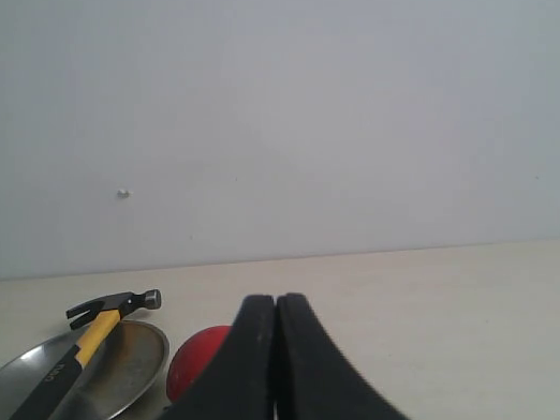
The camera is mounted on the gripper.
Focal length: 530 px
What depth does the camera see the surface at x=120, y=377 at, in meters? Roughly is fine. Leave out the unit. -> 0.54
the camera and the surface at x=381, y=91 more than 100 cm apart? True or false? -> False.
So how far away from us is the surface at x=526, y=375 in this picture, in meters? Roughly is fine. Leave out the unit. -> 0.45
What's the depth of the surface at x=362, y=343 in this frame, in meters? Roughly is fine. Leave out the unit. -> 0.53
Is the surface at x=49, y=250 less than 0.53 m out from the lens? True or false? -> False.
